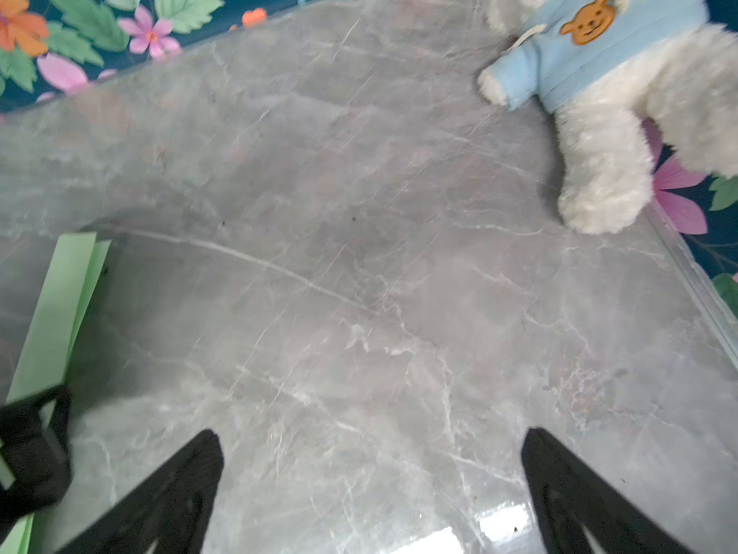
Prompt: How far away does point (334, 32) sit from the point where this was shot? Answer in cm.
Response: 38.0

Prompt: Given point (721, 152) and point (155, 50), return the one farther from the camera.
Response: point (155, 50)

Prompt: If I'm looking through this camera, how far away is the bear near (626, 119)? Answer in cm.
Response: 28.2

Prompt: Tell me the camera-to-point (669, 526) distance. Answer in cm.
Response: 24.2

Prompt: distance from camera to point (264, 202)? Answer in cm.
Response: 33.0

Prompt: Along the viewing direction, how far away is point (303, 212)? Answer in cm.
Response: 32.5

